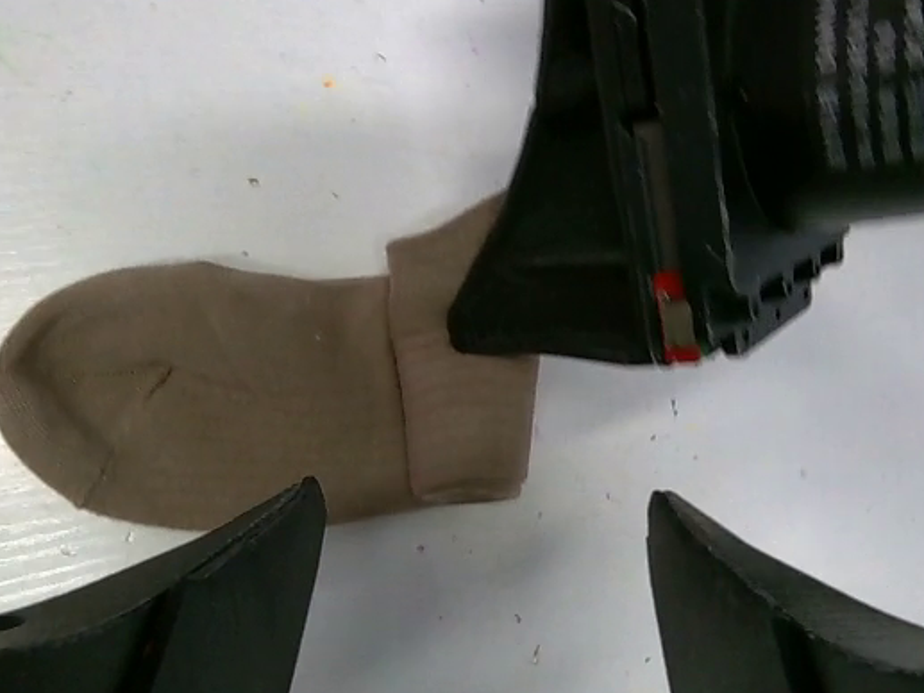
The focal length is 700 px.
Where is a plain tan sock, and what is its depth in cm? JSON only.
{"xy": [213, 409], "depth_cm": 20.5}
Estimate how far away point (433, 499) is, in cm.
22.1
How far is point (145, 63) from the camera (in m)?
0.204
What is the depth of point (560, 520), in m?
0.254
